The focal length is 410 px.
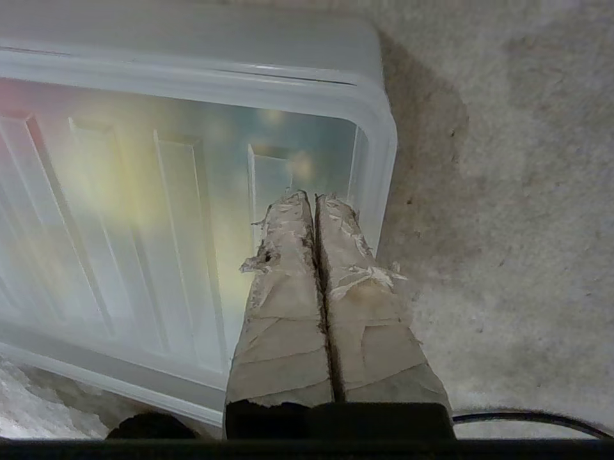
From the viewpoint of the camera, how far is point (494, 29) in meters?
0.154

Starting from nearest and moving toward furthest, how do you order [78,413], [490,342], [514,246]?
[514,246] < [490,342] < [78,413]

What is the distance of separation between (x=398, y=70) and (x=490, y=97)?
0.125 ft

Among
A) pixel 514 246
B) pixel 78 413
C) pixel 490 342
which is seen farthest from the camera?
pixel 78 413

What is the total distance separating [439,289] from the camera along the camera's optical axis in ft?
0.782

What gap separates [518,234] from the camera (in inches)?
8.02

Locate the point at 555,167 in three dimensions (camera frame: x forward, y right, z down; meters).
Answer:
(0.180, 0.104, -0.026)

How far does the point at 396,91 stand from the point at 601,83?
0.238ft

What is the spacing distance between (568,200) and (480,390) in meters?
0.155

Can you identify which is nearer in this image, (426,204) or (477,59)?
(477,59)

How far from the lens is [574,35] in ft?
0.493

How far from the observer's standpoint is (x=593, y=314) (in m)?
0.223

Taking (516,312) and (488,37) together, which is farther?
(516,312)

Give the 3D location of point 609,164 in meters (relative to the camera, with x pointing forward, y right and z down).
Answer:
(0.175, 0.122, -0.027)

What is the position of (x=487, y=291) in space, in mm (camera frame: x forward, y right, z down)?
(230, 97, 33)

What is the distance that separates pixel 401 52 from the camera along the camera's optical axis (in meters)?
0.166

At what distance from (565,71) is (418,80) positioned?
0.169 ft

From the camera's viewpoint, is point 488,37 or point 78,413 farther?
point 78,413

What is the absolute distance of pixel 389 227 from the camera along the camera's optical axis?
22.0cm

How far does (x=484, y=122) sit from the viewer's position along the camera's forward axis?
0.576 ft

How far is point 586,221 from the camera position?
0.192 m

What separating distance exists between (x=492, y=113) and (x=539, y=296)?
0.107 meters
